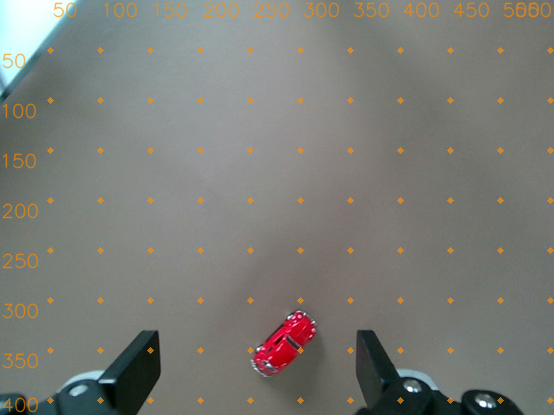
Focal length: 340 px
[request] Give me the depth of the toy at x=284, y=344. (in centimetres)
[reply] 49.4 centimeters.
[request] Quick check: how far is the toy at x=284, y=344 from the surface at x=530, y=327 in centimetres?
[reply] 42.0 centimeters.
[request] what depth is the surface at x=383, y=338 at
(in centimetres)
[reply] 54.0 centimeters.
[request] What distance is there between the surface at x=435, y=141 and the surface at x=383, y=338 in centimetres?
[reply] 32.6 centimeters.
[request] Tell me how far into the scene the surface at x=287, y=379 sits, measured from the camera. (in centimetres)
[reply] 53.4 centimeters.
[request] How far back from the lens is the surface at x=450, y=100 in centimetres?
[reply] 52.2 centimeters.
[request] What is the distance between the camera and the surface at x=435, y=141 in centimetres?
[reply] 52.4 centimeters.
